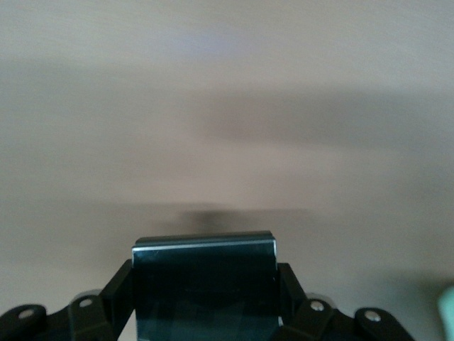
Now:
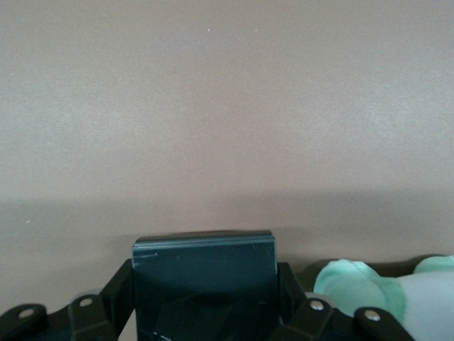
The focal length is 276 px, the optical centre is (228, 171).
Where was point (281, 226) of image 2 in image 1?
[429, 248]
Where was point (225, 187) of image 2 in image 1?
[392, 214]
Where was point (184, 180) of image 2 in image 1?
[358, 204]
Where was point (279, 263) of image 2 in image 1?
on the gripper
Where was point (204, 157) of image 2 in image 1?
[382, 187]
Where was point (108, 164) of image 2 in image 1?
[291, 184]
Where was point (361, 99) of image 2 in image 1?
out of view
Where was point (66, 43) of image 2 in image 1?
[270, 58]
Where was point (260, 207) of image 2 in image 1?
[417, 233]
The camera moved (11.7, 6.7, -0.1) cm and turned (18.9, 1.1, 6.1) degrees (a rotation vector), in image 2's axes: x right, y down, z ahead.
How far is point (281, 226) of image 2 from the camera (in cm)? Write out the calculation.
Same point in image 1: (429, 248)
Lens distortion: small
Corrected for the turn = (429, 248) rotated by (-18.9, -1.1, -6.1) degrees = (463, 331)
Parallax in x = 463 - 281 = 182 px
Pixels from centre = 463 - 228 = 235 px
Depth = (focal length * move right - pixels from centre * move ahead) / parallax = (276 * 11.7 - 235 * (-0.1)) / 182 = (3229.2 - (-23.5)) / 182 = 3252.7 / 182 = 17.9 cm
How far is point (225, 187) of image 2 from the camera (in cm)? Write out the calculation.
Same point in image 1: (392, 214)
Lens distortion: small
Corrected for the turn = (392, 214) rotated by (-18.9, -1.1, -6.1) degrees = (410, 295)
Parallax in x = 410 - 225 = 185 px
Pixels from centre = 410 - 228 = 182 px
Depth = (focal length * move right - pixels from centre * move ahead) / parallax = (276 * 11.7 - 182 * (-0.1)) / 185 = (3229.2 - (-18.2)) / 185 = 3247.4 / 185 = 17.6 cm
